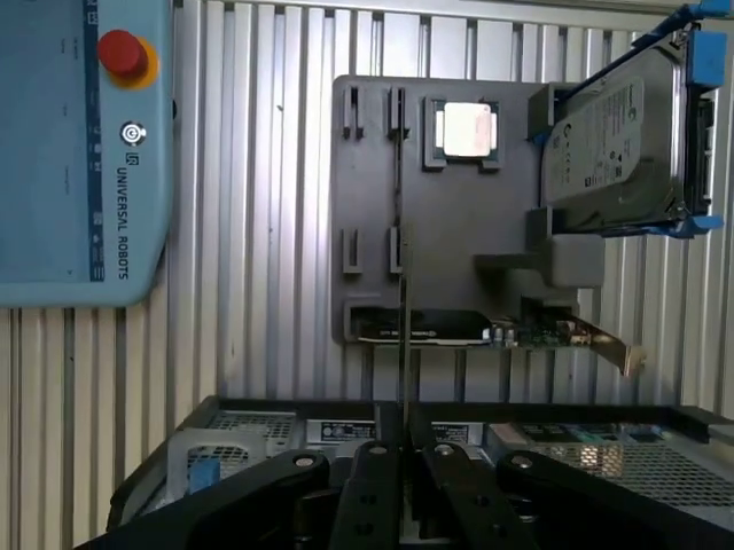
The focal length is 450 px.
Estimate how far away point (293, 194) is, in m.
0.37
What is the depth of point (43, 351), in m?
0.35
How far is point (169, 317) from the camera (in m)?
0.36
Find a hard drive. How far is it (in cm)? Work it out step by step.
Location: (625, 154)
Edge pixels: (627, 61), (627, 227)
Size in pixels = 227 - 61 = 166 px
True size ≈ 9.9 cm
Distance = focal length · true size / size in pixels = 450 · 9.9 / 166 = 26.8 cm
